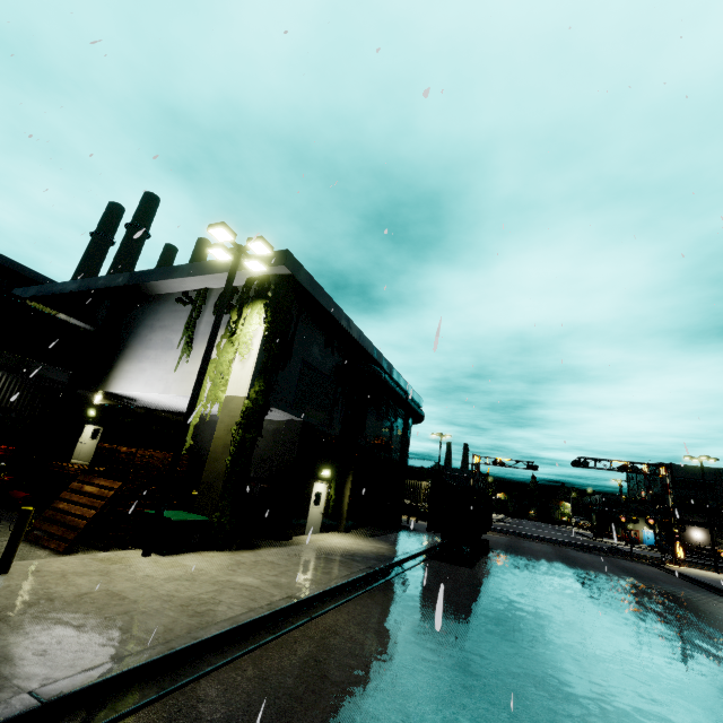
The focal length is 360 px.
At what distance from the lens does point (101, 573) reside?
25.8 ft

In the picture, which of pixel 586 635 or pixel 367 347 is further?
pixel 367 347

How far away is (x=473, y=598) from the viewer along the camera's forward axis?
11766 millimetres

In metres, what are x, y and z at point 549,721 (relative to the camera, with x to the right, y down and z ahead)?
(2.83, 5.42, 5.44)

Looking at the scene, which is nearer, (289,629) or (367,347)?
(289,629)

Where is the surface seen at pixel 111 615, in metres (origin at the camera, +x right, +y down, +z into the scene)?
(-4.16, 4.21, 6.00)

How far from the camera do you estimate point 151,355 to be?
640 inches

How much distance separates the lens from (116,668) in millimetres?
4551

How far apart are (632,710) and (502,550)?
21696mm

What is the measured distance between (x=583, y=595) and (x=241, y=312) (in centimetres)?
1823

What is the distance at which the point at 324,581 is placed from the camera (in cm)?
998

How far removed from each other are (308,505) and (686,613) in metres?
16.1

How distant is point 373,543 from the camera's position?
58.4ft

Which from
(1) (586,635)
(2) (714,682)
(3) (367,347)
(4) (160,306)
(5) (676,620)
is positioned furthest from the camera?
(3) (367,347)

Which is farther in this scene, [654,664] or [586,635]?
[586,635]

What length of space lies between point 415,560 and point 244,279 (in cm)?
1440

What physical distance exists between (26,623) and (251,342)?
9.38m

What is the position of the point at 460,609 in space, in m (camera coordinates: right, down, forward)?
(2.82, 7.07, 10.31)

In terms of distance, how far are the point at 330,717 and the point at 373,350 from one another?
1784 cm

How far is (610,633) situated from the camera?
10336 mm

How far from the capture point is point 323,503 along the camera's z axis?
61.6 ft

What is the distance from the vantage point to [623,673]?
25.0 ft

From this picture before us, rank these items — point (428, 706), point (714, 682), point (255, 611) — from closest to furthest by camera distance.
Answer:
point (428, 706) < point (255, 611) < point (714, 682)
